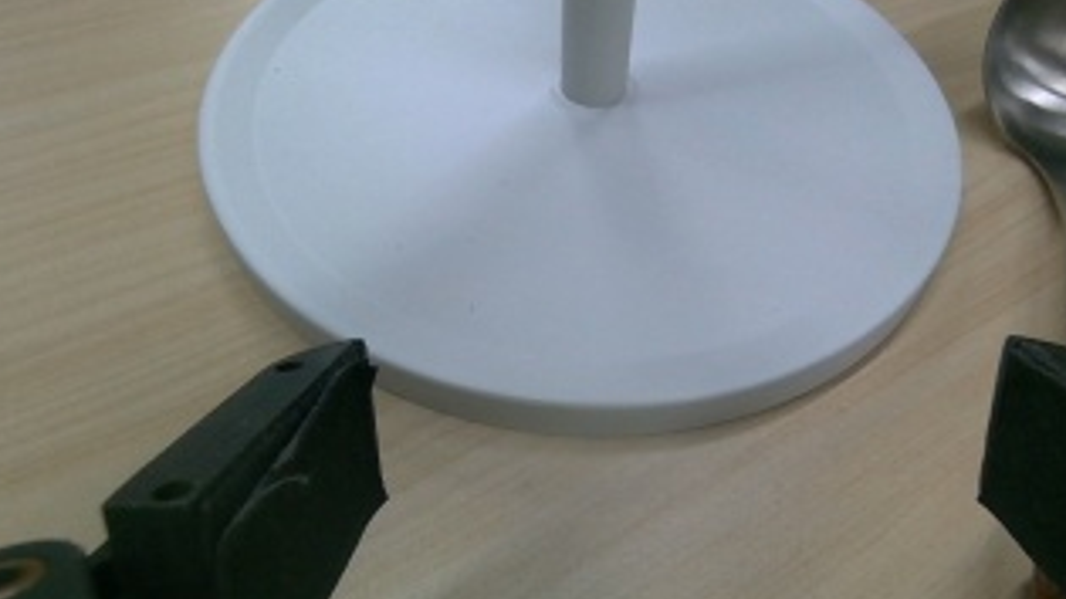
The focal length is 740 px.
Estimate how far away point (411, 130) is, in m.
0.188
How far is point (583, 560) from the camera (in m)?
0.139
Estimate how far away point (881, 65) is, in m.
0.223
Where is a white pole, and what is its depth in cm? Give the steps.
Pixel: (580, 62)
Endpoints: (562, 10), (629, 16)
Size in pixels = sqrt((629 - 562)^2 + (16 - 10)^2) = 67 px
Actual size ≈ 1.7 cm
Distance = focal length * actual size / size in pixels = 740 * 1.7 / 67 = 18.8 cm
